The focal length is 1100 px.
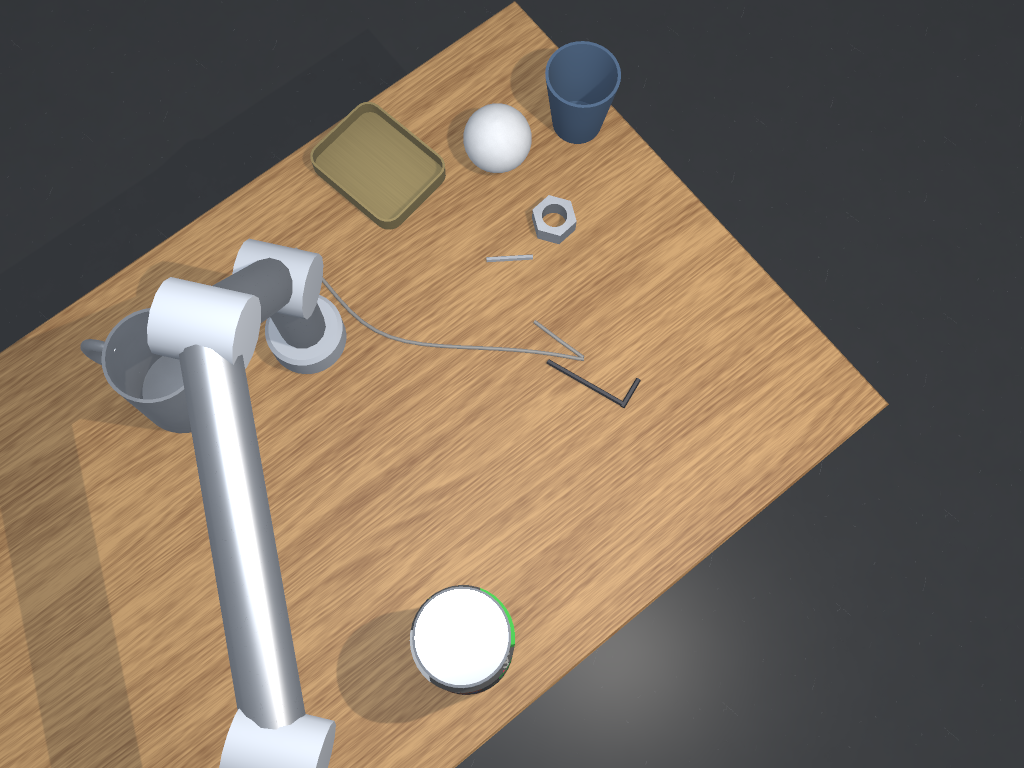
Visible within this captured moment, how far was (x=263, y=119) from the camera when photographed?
190.2 centimetres

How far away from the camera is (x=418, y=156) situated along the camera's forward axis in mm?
1102

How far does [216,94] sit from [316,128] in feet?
0.619

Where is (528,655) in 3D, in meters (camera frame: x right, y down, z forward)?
(0.014, 0.239, 0.968)

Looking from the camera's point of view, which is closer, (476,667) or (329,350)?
(476,667)

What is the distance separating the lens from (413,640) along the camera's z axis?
2.727 feet

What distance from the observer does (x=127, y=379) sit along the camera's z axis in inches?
38.89

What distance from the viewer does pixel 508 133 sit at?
104.3 centimetres

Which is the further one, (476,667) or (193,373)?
(476,667)

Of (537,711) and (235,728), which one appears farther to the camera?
(537,711)

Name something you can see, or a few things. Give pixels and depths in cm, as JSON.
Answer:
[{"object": "nut", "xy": [557, 208], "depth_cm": 107.9}, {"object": "jar", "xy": [462, 639], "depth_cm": 83.1}]

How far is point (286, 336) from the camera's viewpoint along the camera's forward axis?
985mm

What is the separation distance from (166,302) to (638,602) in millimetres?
492

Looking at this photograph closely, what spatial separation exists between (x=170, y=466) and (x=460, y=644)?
0.352 m

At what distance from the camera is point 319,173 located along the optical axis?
109.0 centimetres

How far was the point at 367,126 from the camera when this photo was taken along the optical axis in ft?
3.646

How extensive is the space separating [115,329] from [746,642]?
1089 millimetres

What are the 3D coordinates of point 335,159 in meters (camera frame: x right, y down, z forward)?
(-0.176, -0.224, 1.101)
